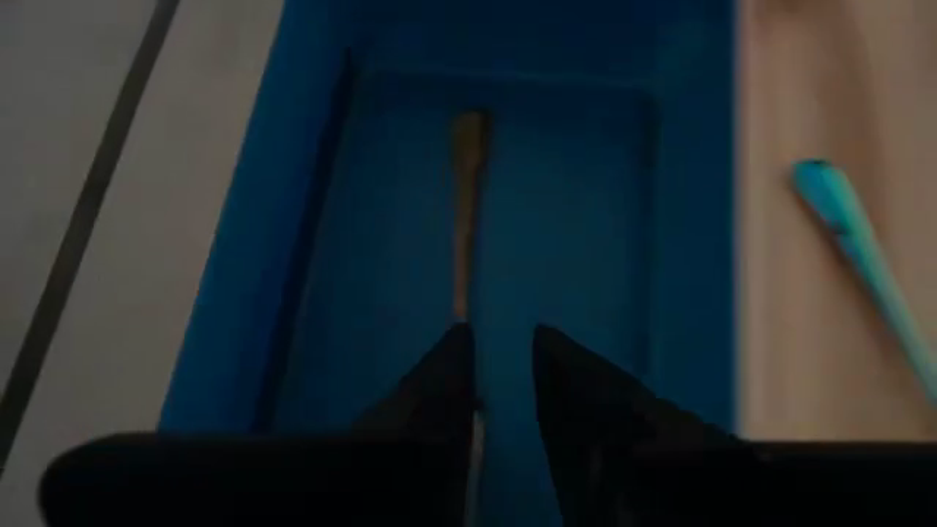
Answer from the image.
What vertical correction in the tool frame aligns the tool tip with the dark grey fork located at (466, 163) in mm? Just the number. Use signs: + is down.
-24

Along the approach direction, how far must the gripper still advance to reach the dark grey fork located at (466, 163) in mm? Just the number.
144

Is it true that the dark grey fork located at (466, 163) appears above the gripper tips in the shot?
yes

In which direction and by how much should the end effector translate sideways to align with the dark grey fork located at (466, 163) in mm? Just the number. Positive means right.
-13

